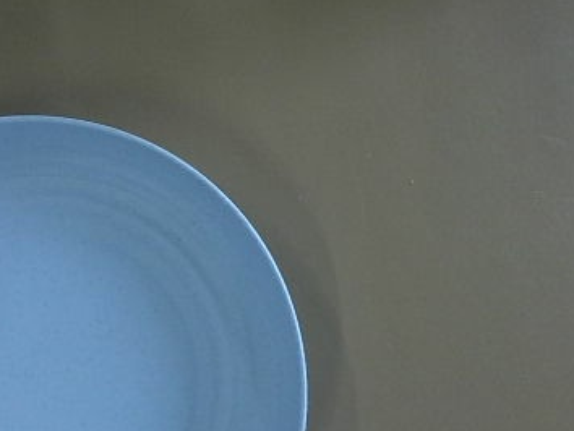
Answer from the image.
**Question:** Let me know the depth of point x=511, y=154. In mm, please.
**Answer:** 345 mm

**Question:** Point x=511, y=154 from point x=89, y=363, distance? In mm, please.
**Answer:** 209 mm

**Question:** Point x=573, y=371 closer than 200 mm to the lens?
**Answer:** nope

